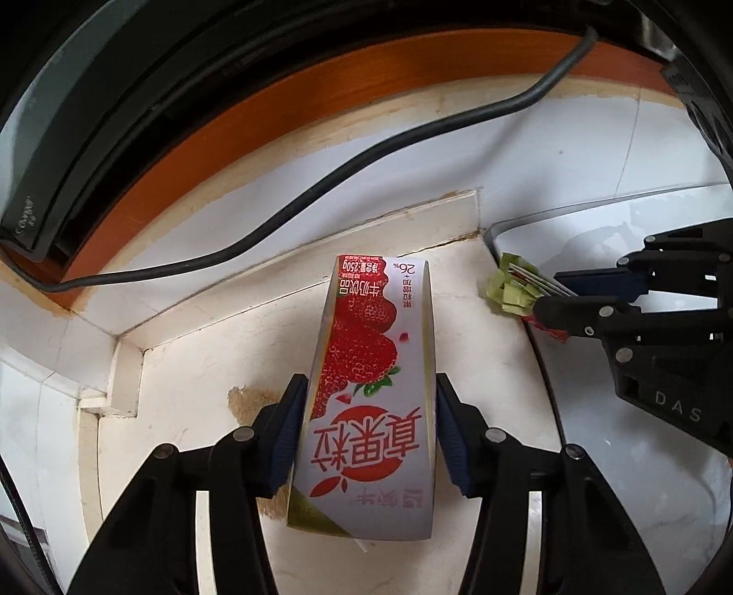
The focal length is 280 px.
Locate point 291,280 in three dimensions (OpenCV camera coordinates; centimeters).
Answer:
(-5.8, -2.3, 21.3)

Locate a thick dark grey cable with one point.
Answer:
(321, 183)

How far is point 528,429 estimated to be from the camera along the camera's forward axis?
0.13 metres

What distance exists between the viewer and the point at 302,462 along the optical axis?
0.09 metres

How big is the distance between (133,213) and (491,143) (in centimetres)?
22.0

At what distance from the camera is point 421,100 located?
0.11 m

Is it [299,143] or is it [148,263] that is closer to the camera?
[299,143]

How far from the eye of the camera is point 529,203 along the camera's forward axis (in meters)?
0.17

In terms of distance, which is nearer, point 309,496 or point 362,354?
point 309,496

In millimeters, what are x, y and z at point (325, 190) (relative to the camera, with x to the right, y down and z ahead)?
(-18, -54, 118)

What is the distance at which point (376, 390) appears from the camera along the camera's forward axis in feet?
0.34

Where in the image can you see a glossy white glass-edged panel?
(573,229)

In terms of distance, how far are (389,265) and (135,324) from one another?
27.4 cm

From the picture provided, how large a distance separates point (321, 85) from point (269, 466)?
0.15m

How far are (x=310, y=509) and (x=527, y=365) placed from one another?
13.8cm

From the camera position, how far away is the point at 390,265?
0.14 metres

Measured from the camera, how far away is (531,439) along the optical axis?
4.96 inches

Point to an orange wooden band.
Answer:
(275, 119)

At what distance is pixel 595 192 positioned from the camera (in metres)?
0.16
